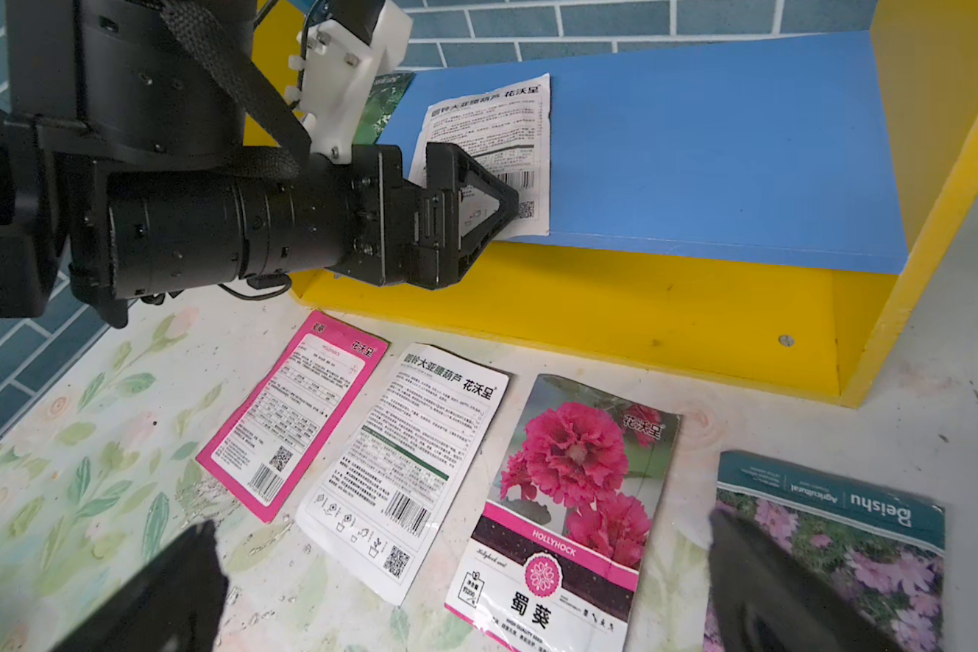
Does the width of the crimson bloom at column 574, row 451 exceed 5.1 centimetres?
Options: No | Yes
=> Yes
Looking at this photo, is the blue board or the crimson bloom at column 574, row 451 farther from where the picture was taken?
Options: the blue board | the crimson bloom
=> the crimson bloom
